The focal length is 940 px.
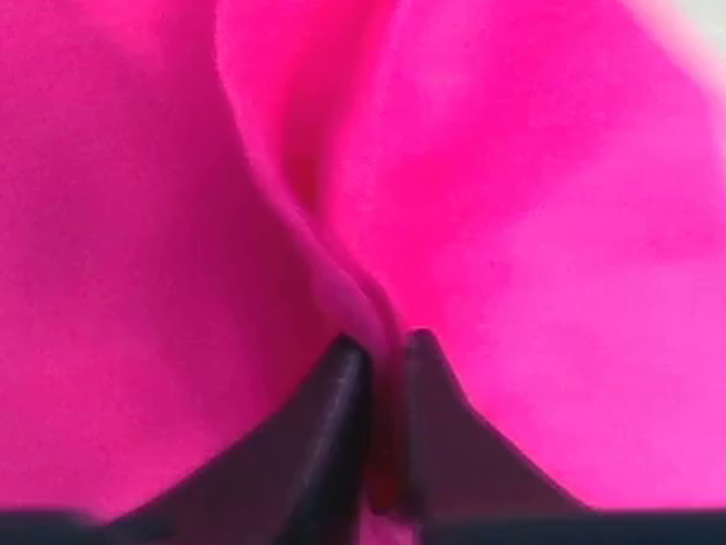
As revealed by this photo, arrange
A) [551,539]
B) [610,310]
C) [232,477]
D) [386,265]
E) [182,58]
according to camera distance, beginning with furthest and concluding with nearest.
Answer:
[610,310], [386,265], [182,58], [232,477], [551,539]

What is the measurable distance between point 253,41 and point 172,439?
0.234 ft

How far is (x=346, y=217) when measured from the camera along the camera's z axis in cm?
16.5

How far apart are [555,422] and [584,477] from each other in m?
0.019

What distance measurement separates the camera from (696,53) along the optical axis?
19.2cm

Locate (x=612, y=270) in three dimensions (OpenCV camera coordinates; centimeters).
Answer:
(5.2, -0.1, 19.2)

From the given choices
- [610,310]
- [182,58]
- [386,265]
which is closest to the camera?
[182,58]

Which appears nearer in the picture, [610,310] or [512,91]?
[512,91]

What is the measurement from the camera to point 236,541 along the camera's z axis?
2.88 inches

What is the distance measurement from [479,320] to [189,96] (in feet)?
0.236

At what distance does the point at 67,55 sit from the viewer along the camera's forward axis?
0.145 meters

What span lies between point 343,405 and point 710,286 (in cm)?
12.3

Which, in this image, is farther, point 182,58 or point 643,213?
point 643,213

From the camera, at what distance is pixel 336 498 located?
8.4cm

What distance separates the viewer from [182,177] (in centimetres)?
15.7

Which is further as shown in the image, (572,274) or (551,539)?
(572,274)

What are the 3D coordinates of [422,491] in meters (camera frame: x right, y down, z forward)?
(0.006, 0.020, 0.086)

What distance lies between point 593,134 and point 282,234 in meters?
0.063

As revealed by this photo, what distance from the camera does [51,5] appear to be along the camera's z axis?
0.142 metres

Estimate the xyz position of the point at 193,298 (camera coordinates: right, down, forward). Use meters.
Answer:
(-0.029, 0.004, 0.163)

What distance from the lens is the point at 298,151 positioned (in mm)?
161

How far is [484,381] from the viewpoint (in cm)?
19.2

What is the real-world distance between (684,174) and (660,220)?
0.011m
